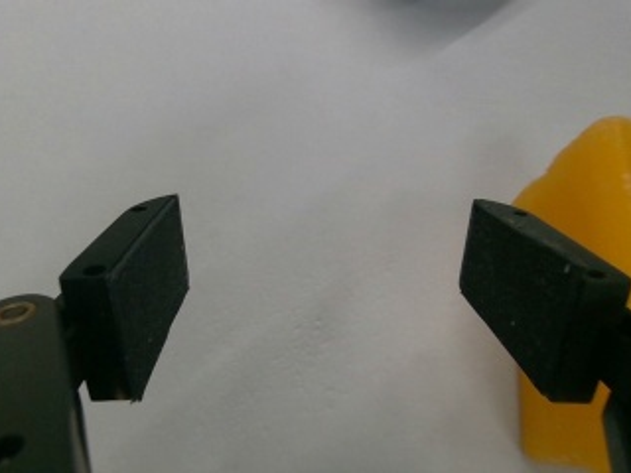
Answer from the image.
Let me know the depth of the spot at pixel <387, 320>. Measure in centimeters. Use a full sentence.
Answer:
In this image, the depth of the spot at pixel <387, 320> is roughly 17.8 centimeters.
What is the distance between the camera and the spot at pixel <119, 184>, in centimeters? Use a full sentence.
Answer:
The camera is separated from the spot at pixel <119, 184> by 19.3 centimeters.
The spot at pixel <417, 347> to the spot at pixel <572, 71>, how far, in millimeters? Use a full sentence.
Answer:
The actual distance between the spot at pixel <417, 347> and the spot at pixel <572, 71> is close to 178 millimeters.
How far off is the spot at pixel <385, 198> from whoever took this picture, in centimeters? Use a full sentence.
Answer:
The distance between the lens and the spot at pixel <385, 198> is 20.0 centimeters.
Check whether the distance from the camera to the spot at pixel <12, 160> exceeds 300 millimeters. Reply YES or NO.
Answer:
NO
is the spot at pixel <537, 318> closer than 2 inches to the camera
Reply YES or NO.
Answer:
NO
